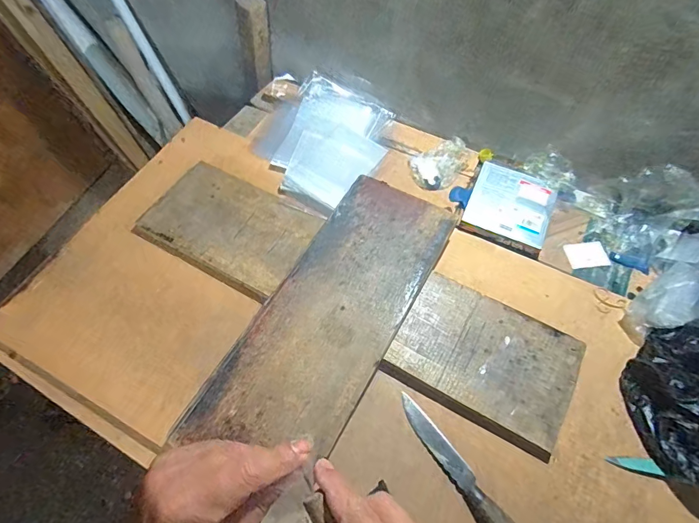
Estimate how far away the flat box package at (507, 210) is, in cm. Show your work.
Edges: (469, 194), (548, 226)
Physical size ≈ 14.8 cm
Size in the image = √((548 − 469)² + (226 − 194)²) = 85 px
Focal length ≈ 400 px
Distance from the camera = focal length × physical size / size in the image = 400 × 14.8 / 85 = 69.6 cm
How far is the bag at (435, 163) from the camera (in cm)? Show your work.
Edges: (412, 178), (468, 150)
Physical size ≈ 11.8 cm
Size in the image = √((468 − 412)² + (178 − 150)²) = 63 px
Distance from the camera = focal length × physical size / size in the image = 400 × 11.8 / 63 = 74.9 cm
